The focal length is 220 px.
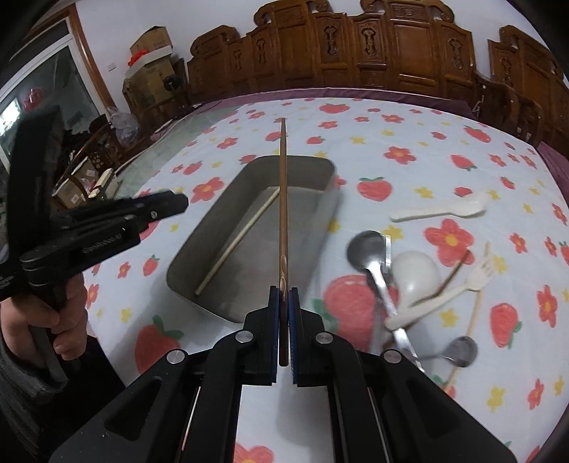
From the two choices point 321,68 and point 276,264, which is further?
point 321,68

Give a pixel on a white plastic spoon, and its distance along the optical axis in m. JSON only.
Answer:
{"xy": [441, 211], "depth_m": 0.220}

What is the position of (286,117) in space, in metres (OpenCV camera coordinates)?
(0.007, -0.317, 0.506)

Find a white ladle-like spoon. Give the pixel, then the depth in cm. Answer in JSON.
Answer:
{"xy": [416, 274], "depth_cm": 17.0}

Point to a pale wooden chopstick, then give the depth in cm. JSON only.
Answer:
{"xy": [238, 236], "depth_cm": 26.8}

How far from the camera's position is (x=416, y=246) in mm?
207

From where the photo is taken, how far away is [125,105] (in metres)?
1.377

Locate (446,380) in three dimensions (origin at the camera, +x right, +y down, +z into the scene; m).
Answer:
(0.139, 0.120, 0.119)

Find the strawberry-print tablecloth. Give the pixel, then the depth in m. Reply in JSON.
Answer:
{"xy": [408, 135], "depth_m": 0.344}

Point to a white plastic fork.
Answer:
(479,274)

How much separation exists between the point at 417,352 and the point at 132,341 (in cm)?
31.8

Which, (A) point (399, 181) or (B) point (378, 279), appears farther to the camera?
(A) point (399, 181)

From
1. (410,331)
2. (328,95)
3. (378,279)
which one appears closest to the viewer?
(410,331)

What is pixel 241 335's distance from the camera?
3.13 inches

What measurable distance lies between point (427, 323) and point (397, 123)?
417 millimetres

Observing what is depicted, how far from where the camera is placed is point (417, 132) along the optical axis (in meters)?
0.348

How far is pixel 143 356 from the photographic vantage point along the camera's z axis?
19.6 centimetres

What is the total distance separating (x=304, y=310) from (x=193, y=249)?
16.5cm

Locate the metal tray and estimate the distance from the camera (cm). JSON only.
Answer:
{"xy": [320, 217], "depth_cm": 21.0}

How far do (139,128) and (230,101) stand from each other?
85.8cm

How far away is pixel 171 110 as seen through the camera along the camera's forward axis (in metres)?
1.439

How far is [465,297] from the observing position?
156mm

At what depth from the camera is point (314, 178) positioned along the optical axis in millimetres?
278
